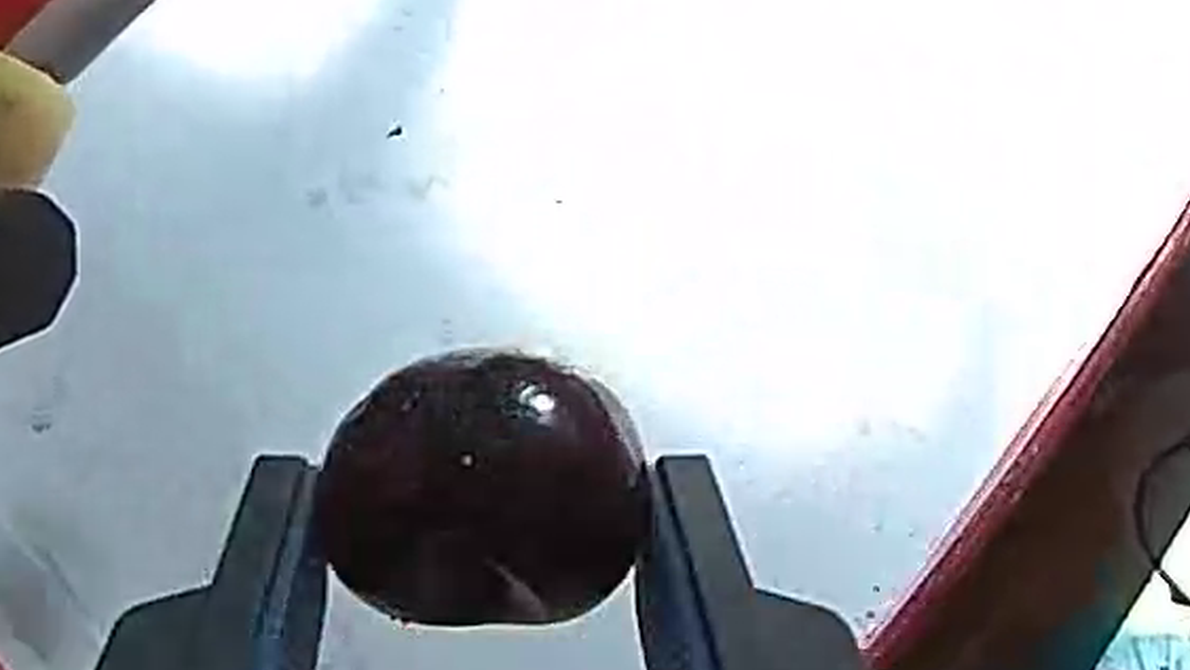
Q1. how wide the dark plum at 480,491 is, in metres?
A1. 0.030 m

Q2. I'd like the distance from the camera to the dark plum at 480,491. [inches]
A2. 4.5 in

